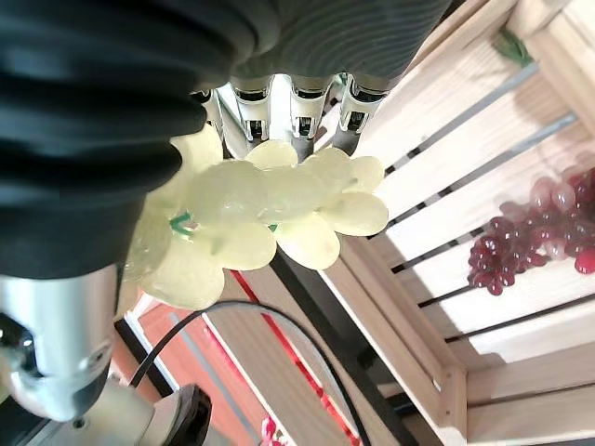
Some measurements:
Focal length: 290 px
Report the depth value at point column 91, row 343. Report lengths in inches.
roughly 3.9 in
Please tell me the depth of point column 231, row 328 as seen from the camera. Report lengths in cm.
roughly 37.4 cm
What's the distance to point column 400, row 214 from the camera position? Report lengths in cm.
roughly 46.7 cm
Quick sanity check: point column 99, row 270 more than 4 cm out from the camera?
yes
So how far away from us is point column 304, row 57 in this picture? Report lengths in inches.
roughly 3.2 in
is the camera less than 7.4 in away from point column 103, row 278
yes
